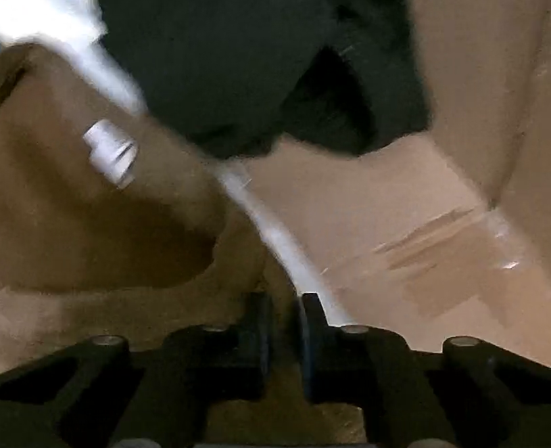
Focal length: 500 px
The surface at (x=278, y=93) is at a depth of 237 mm.
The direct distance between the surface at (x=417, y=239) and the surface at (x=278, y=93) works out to 95 mm.
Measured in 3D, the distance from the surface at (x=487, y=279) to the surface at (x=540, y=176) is 50 mm.
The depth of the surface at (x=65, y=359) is 82 mm.
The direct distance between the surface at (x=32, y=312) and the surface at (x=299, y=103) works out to 160 mm.
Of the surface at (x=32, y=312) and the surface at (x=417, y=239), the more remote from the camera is the surface at (x=417, y=239).
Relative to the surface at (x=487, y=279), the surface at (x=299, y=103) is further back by 43 mm.
